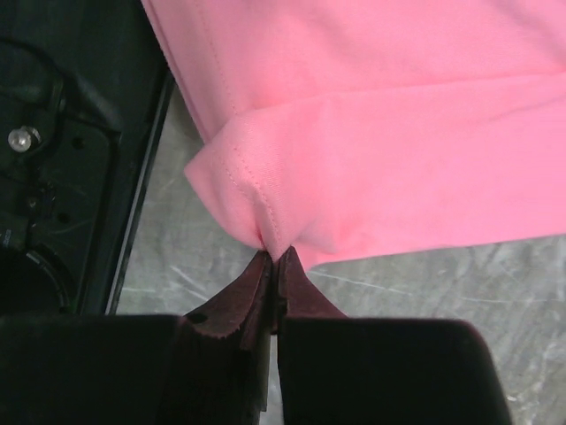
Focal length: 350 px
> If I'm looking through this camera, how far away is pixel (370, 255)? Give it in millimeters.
The camera is 196 millimeters from pixel (370, 255).
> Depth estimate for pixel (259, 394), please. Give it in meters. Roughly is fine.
I'd say 0.07 meters.
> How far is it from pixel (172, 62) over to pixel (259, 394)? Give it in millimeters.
Roughly 141 millimeters.
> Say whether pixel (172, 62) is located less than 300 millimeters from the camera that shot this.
Yes.
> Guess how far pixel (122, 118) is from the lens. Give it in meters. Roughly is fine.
It's about 0.17 meters away.
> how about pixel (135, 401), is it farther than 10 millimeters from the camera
Yes.
